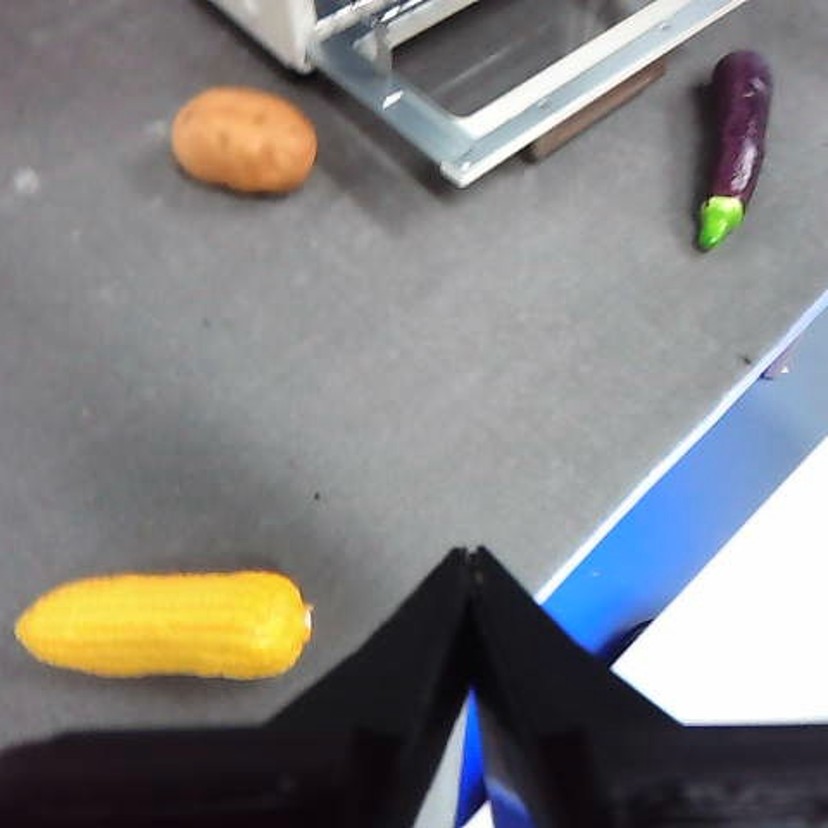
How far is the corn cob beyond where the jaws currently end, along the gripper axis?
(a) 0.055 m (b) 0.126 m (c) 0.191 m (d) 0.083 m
(c)
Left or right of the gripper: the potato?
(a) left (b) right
(a)
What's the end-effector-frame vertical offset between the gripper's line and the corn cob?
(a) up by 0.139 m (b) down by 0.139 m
(b)
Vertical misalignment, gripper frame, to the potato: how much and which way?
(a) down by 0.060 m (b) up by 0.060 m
(b)
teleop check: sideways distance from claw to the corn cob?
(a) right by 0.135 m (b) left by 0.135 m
(b)
